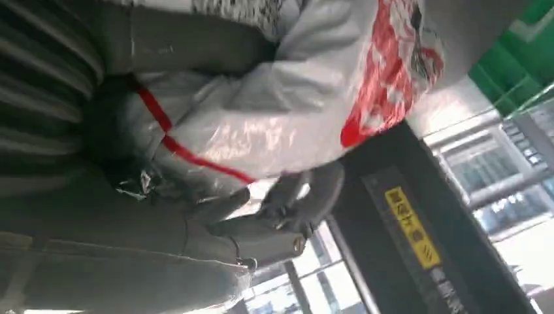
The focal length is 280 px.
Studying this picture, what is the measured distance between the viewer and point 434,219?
31.9cm

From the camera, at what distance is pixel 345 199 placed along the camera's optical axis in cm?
33.9

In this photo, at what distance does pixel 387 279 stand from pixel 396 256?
0.027 m

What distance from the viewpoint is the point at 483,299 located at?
287 millimetres

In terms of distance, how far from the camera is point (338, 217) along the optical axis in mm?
333

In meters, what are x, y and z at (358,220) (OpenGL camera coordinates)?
(0.095, -0.072, -0.329)

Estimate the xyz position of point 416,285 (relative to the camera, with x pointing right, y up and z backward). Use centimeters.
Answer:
(14.8, -13.5, -29.8)

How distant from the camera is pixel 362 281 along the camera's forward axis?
1.010 feet

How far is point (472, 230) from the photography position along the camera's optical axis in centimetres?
31.2

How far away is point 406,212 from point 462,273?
8.2cm

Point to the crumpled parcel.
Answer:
[274,110]

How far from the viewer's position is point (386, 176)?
34.1 centimetres

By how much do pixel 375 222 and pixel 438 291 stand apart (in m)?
0.091

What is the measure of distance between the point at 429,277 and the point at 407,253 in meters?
0.031

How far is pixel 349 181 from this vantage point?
345 millimetres
